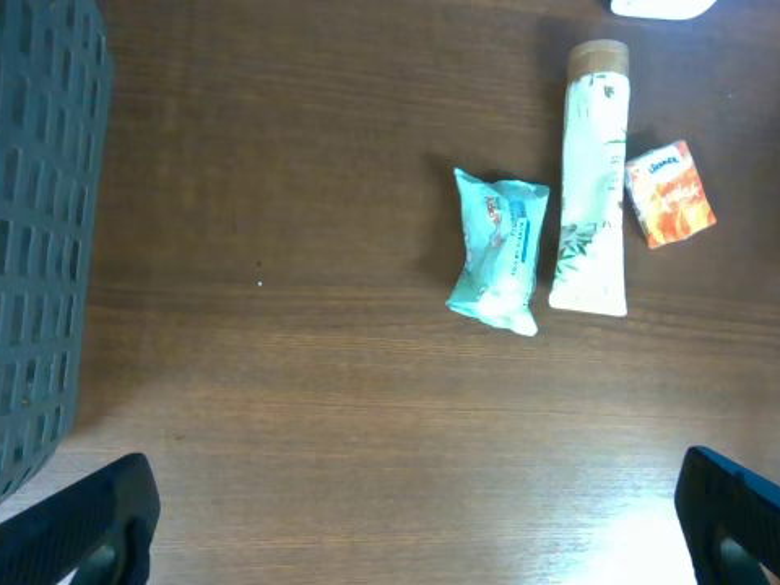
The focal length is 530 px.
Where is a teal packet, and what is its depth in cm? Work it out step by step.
Pixel: (504, 205)
Edge pixels: (490, 324), (502, 181)
Apparent size = sqrt((502 - 490)^2 + (324 - 181)^2) = 144 px
Real size: about 11.2 cm
Depth = focal length * real size / apparent size = 530 * 11.2 / 144 = 41.2 cm
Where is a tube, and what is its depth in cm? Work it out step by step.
Pixel: (590, 259)
Edge pixels: (588, 310), (592, 41)
Apparent size = sqrt((592 - 588)^2 + (310 - 41)^2) = 269 px
Real size: about 22.1 cm
Depth = focal length * real size / apparent size = 530 * 22.1 / 269 = 43.5 cm
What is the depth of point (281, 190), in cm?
42.0
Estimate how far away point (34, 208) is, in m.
0.29
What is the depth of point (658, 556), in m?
0.45
